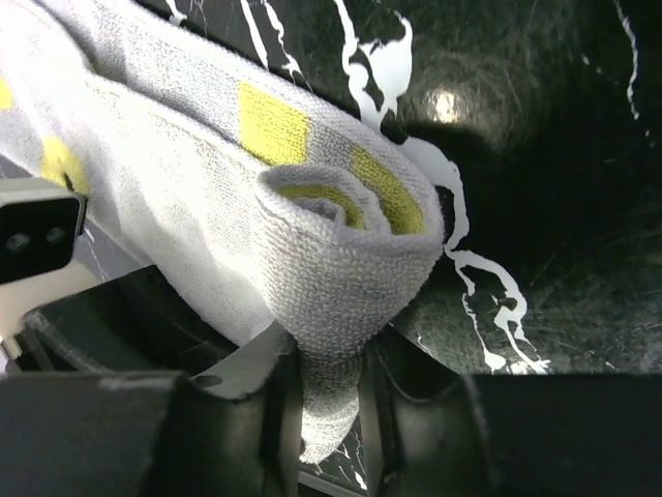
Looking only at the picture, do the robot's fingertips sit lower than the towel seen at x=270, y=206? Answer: Yes.
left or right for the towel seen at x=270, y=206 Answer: From what I can see, left.
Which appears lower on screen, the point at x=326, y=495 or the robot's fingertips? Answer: The point at x=326, y=495 is lower in the image.
